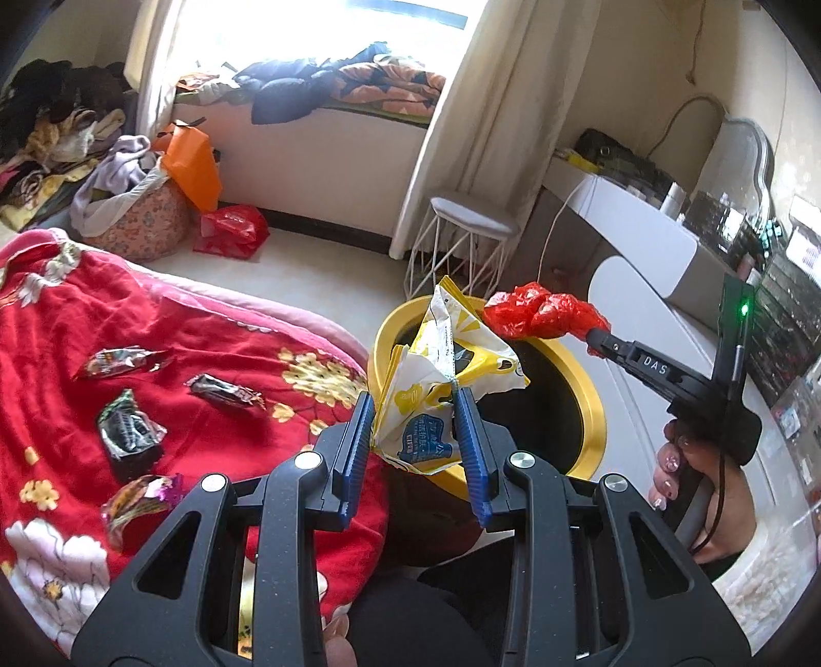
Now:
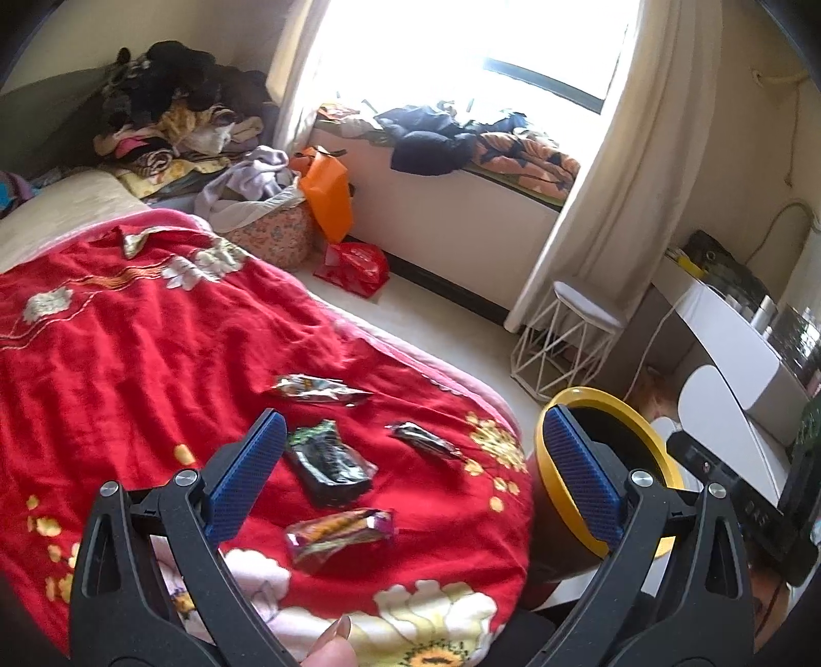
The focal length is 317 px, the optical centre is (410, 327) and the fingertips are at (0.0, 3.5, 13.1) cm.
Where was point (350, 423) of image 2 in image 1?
[148, 388]
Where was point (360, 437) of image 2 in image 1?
[155, 401]
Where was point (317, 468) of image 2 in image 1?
[113, 441]
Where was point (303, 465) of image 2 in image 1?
[104, 441]
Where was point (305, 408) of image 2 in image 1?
[110, 383]
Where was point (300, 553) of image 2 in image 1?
[109, 531]
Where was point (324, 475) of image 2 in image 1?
[119, 447]
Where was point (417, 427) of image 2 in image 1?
[210, 377]
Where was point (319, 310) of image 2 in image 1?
[134, 281]
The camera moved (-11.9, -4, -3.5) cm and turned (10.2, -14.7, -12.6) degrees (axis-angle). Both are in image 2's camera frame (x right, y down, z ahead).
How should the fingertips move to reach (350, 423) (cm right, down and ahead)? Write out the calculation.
Same point in image 1: (148, 388)
Lens distortion: too large to triangulate
Depth by eye ≈ 26.5 cm
Right of the camera ≈ -5.3 cm
Down from the camera ≈ 8.4 cm
From the fingertips = (right, down, depth) - fingertips = (-5.3, 8.4, 26.5) - (0.0, 3.5, 13.1) = (-5.3, 4.9, 13.4) cm
Between the fingers? no
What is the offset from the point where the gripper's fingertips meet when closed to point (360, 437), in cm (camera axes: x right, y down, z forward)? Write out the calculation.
Same point in image 1: (155, 401)
Lens distortion: too large to triangulate
Depth by eye ≈ 25.7 cm
Right of the camera ≈ -4.3 cm
Down from the camera ≈ 9.5 cm
From the fingertips = (right, down, depth) - fingertips = (-4.3, 9.5, 25.7) - (0.0, 3.5, 13.1) = (-4.3, 6.0, 12.6) cm
Between the fingers? no
